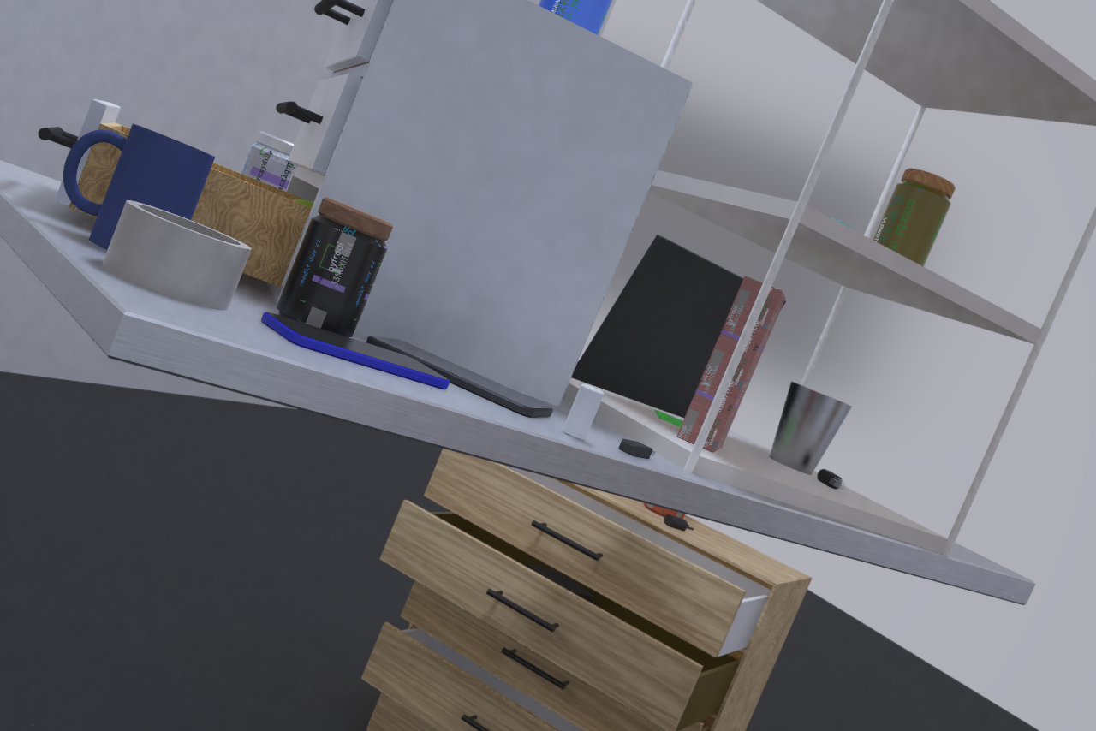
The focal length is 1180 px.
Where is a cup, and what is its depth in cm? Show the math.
Location: (807, 428)
Edges: (780, 419), (830, 440)
Size in the image = √((830 - 780)² + (440 - 419)²) = 54 px
Real size ≈ 6.0 cm
Distance from the camera = focal length × real size / size in the image = 1180 × 6.0 / 54 = 131.1 cm
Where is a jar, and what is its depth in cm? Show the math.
Location: (335, 268)
Edges: (297, 253), (372, 283)
Size in the image = √((372 - 297)² + (283 - 253)²) = 81 px
Real size ≈ 6.3 cm
Distance from the camera = focal length × real size / size in the image = 1180 × 6.3 / 81 = 91.8 cm
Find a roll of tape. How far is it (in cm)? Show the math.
Location: (176, 256)
Edges: (113, 233), (238, 280)
Size in the image = √((238 - 113)² + (280 - 233)²) = 134 px
Real size ≈ 9.0 cm
Distance from the camera = focal length × real size / size in the image = 1180 × 9.0 / 134 = 79.3 cm
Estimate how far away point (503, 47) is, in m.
1.052
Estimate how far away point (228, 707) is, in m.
2.293
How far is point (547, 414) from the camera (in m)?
1.010
